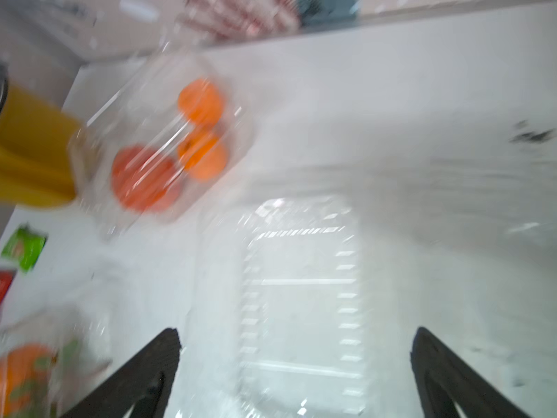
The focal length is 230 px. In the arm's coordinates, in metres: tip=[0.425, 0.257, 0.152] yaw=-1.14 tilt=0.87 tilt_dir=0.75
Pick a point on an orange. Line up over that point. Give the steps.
Orange: at (200, 98)
Going straight down, the gripper lands at: (347, 317)
Error right in the picture ≈ -0.166 m
Error up in the picture ≈ 0.240 m
Picture right, in the arm's axes = (cos(yaw), sin(yaw)) = (cos(-1.14), sin(-1.14)) = (0.418, -0.909)
Picture up, in the arm's axes = (-sin(yaw), cos(yaw)) = (0.909, 0.418)
Move = error right · picture right + error up · picture up = -0.166 · (0.418, -0.909) + 0.240 · (0.909, 0.418) = (0.149, 0.251) m
New position = tip + move = (0.425, 0.257) + (0.149, 0.251) = (0.574, 0.508) m
Distance to move = √(0.149² + 0.251²) = 0.292 m
Lined up already (within 0.02 m)? 0.292 ≥ 0.02, so no
